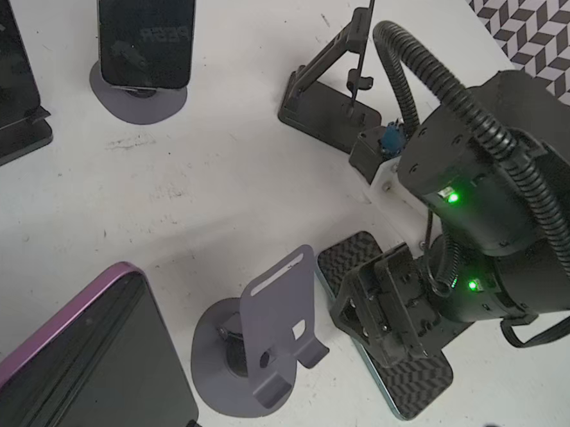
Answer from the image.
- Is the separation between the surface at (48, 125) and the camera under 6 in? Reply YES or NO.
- NO
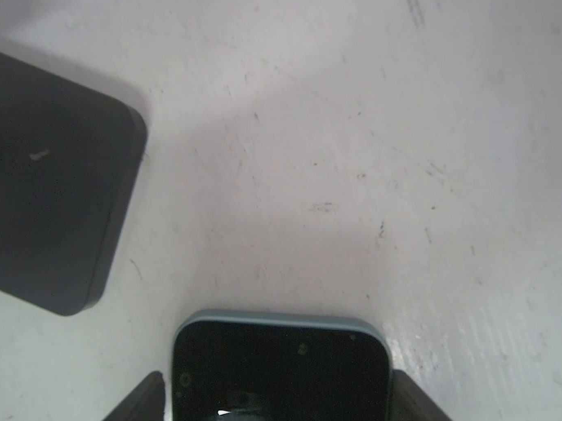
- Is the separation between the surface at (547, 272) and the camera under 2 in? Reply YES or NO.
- NO
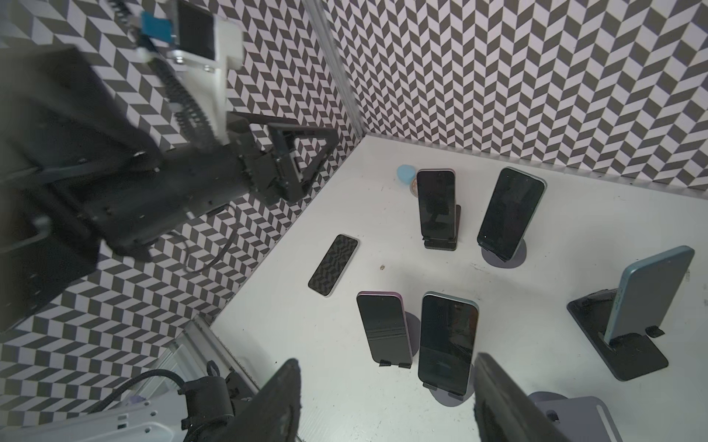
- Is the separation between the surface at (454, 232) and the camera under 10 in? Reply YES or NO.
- NO
